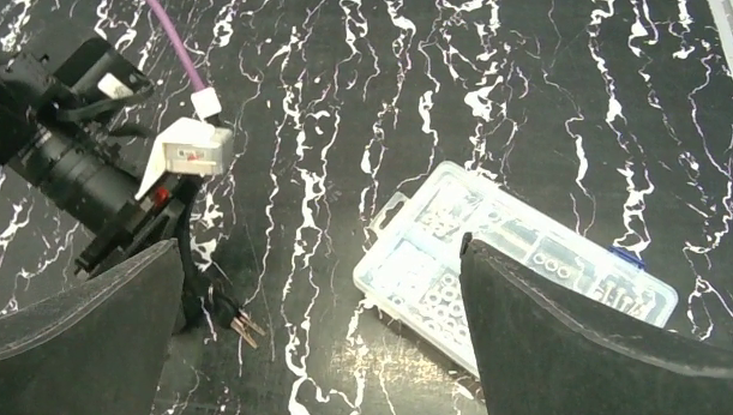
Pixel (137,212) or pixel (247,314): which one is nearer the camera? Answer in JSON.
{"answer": "pixel (137,212)"}
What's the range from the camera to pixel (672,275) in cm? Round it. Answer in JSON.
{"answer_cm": 44}
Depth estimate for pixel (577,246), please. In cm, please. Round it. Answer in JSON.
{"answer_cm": 41}
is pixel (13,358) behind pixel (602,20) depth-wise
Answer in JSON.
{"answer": false}
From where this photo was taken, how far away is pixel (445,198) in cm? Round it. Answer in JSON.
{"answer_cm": 44}
